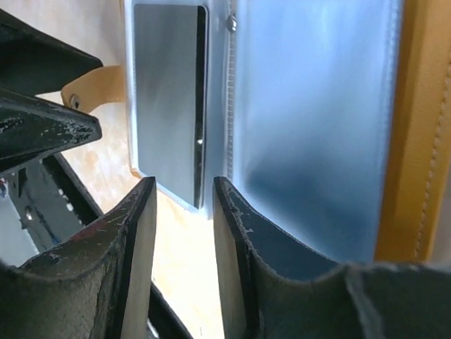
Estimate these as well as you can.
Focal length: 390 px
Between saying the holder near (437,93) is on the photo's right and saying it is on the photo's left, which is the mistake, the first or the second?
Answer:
the second
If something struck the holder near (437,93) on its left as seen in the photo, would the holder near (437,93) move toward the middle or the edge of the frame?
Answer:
the edge
